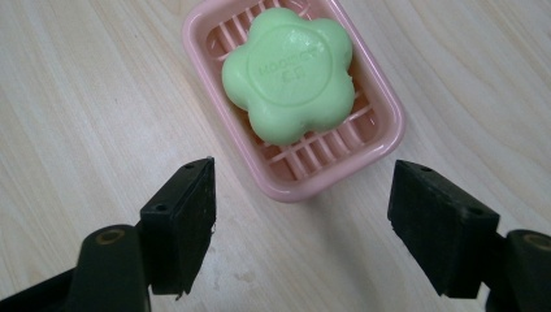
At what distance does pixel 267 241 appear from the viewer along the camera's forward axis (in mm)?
171

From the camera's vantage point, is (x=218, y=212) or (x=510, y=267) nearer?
(x=510, y=267)

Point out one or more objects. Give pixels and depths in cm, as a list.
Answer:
- flower-shaped green soap (290, 72): 12.7 cm

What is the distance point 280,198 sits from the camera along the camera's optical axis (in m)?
0.142

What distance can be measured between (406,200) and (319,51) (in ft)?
0.247

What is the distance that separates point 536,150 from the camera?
16.5cm

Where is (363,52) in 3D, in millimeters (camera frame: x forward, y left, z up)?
(146, -46, 54)

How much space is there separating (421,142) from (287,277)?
0.375ft

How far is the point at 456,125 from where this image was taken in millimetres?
169

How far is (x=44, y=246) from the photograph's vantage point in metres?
0.180

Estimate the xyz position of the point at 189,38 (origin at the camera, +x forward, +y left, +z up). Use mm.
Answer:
(153, 46, 64)

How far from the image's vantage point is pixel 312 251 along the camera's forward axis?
6.63 inches

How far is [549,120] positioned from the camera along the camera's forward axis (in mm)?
166

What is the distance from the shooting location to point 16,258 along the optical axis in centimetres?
18.0

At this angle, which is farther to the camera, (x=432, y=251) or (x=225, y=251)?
(x=225, y=251)

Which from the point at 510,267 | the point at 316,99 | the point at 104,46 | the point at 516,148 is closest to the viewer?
the point at 510,267

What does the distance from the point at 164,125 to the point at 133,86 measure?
35 mm

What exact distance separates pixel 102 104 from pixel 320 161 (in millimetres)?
148
